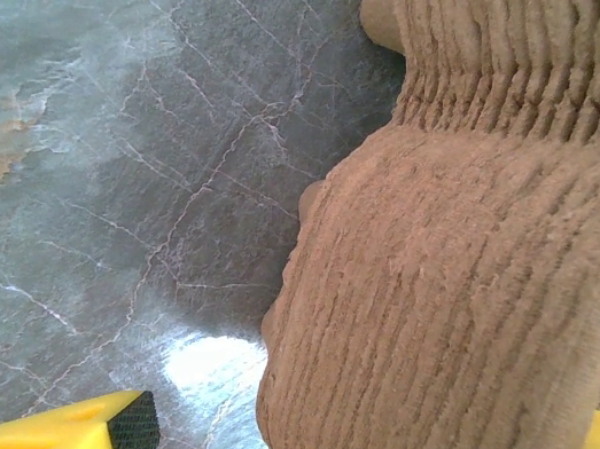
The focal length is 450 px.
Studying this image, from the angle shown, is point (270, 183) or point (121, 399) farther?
point (270, 183)

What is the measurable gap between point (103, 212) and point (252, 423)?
9.5 centimetres

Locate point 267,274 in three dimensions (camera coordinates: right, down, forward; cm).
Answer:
(-1.1, 1.7, 15.1)

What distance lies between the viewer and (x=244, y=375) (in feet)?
0.515

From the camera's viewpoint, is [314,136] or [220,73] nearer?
[220,73]

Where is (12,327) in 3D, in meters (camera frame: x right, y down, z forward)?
(-0.073, 0.026, 0.115)

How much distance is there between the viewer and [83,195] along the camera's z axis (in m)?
0.116

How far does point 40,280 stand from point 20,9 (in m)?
0.063

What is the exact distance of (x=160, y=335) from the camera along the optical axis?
0.449 ft

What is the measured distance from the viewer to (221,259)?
0.463ft

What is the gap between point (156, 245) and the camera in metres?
0.129

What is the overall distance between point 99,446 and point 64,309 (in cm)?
6.0

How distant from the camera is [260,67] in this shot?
13.2cm

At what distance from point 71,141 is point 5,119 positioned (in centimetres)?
1.4

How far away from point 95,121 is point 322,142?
0.068m

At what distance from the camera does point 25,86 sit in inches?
4.13

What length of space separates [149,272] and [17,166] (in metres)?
0.042

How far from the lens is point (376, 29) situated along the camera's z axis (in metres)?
0.139

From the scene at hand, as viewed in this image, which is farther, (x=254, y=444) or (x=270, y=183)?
(x=254, y=444)

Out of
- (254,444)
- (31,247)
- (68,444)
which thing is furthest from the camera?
(254,444)

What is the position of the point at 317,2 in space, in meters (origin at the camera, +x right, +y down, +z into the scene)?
(0.005, -0.066, 0.136)

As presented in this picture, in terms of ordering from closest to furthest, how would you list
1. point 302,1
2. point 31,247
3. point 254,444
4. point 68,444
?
1. point 68,444
2. point 31,247
3. point 302,1
4. point 254,444

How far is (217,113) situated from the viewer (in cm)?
12.9
